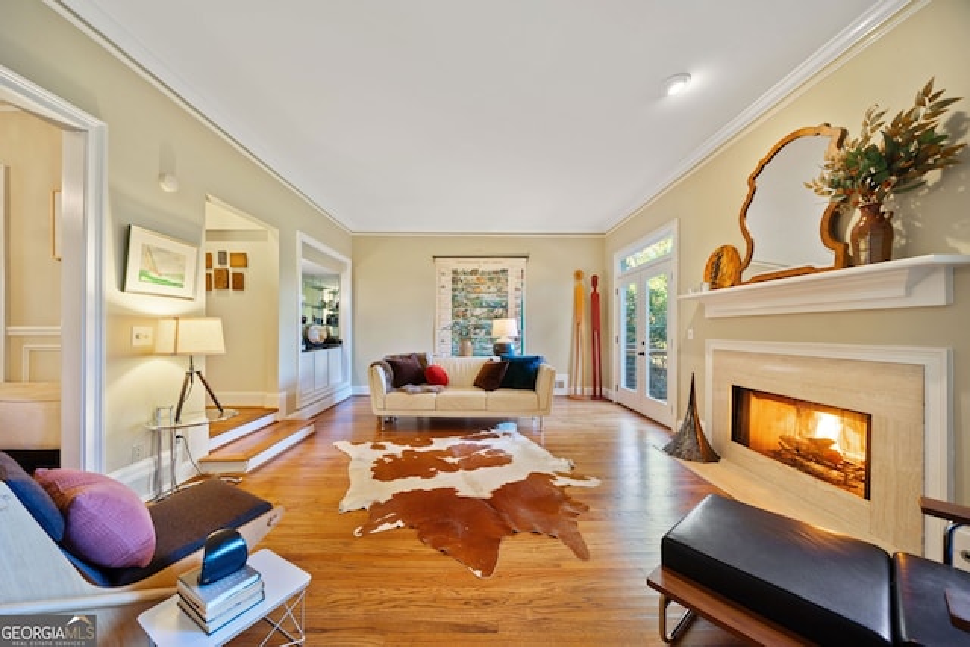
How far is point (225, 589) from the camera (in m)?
1.012
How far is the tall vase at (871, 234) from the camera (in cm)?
176.8
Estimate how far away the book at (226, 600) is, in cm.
100.2
